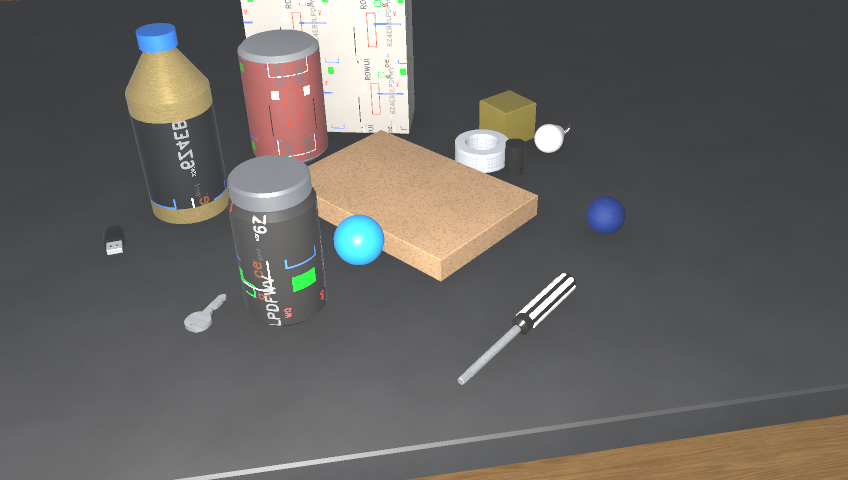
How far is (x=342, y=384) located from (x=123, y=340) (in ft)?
0.547

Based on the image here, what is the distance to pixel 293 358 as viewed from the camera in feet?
1.895

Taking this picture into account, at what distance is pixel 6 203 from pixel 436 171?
1.271 ft

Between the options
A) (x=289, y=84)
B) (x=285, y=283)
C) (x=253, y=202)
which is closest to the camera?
(x=253, y=202)

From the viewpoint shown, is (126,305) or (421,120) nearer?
(126,305)

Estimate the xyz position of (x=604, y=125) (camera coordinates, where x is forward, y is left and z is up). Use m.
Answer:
(0.856, -0.184, 0.117)

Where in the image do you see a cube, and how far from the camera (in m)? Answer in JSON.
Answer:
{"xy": [508, 115], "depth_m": 0.798}

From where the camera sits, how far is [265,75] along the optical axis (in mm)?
745

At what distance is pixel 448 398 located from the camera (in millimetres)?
543

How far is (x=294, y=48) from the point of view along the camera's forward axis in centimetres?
75.2

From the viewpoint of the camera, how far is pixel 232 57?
1.025 meters

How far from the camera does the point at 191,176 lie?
0.697 m

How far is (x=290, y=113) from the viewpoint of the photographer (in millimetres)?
767

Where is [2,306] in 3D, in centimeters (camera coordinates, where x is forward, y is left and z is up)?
(63.2, 31.7, -5.0)

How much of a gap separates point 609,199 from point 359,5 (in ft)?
0.972

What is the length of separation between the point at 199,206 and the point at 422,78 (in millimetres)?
348

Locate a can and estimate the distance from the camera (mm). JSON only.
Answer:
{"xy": [284, 94], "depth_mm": 755}

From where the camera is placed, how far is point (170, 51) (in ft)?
2.163

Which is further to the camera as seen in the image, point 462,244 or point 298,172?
point 462,244
